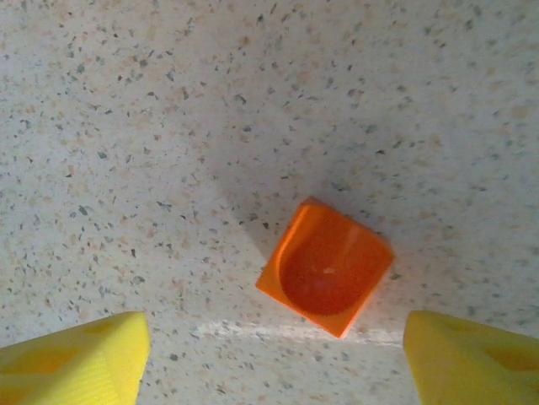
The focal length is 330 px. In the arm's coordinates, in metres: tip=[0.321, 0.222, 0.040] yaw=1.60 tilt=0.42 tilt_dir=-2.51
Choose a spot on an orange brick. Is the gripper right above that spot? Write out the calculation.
Orange brick: at (327, 267)
Spot straight below the gripper: (284, 310)
Offset right in the picture ≈ 0.012 m
Offset up in the picture ≈ 0.014 m
Picture right, in the arm's axes = (cos(yaw), sin(yaw)) = (cos(1.60), sin(1.60)) = (-0.029, 1.000)
Picture up, in the arm's axes = (-sin(yaw), cos(yaw)) = (-1.000, -0.029)
Move = offset right × picture right + offset up × picture up = 0.012 × (-0.029, 1.000) + 0.014 × (-1.000, -0.029) = (-0.014, 0.012) m
Goal = tip + move = (0.321, 0.222) + (-0.014, 0.012) = (0.307, 0.234) m
Distance to move = √((-0.014)² + 0.012²) = 0.018 m
Lined up (within 0.02 m)? 0.018 < 0.02, so yes
